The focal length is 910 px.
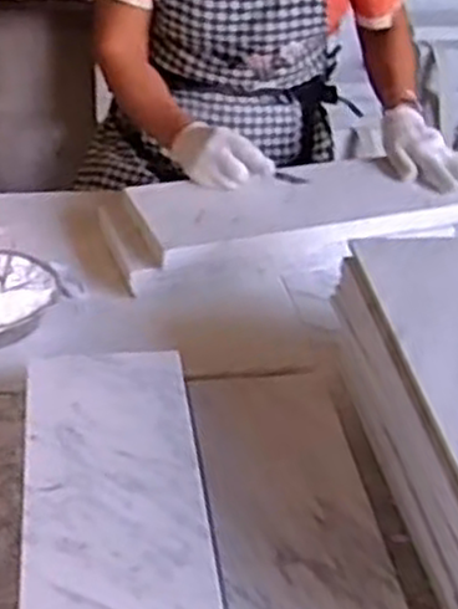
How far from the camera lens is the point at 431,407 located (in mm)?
753

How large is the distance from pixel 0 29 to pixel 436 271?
143.4 centimetres

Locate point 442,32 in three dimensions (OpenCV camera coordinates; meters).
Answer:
(0.571, -0.728, 2.367)

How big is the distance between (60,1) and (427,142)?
1021 mm

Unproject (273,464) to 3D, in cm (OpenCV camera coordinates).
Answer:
(4.4, 15.5, 89.5)

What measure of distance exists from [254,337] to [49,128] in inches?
51.43

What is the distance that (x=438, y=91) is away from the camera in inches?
87.60

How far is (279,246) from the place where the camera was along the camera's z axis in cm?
113.1

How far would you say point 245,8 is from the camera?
127.8 centimetres

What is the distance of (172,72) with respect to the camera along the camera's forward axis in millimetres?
1376

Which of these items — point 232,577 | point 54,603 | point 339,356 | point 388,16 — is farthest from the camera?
point 388,16

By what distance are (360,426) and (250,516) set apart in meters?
0.177

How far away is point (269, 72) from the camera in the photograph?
53.20 inches

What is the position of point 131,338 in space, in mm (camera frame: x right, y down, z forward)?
(-113, 39, 1064)

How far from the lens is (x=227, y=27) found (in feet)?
4.251

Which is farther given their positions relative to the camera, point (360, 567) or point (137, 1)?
point (137, 1)

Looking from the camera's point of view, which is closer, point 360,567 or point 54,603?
point 54,603

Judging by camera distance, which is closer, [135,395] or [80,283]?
[135,395]

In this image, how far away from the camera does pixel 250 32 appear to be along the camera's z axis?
1299mm

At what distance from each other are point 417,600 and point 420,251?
0.340m

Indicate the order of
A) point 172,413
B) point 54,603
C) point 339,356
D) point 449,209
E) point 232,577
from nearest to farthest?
1. point 54,603
2. point 232,577
3. point 172,413
4. point 339,356
5. point 449,209

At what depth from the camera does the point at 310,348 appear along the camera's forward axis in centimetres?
108.4

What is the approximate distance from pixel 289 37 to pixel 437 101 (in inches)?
39.28
